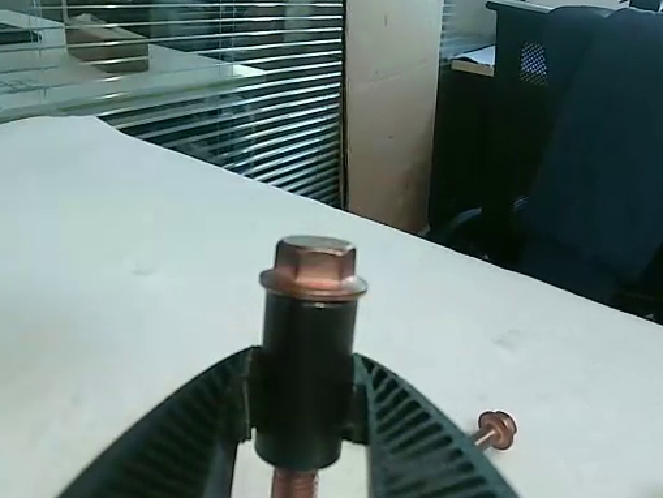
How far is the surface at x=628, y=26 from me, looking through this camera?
The camera depth at the surface at x=628, y=26 is 63.3 centimetres.
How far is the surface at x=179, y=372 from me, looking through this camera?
The camera depth at the surface at x=179, y=372 is 34.7 centimetres.
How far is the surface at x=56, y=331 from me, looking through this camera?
The camera depth at the surface at x=56, y=331 is 37.3 centimetres.
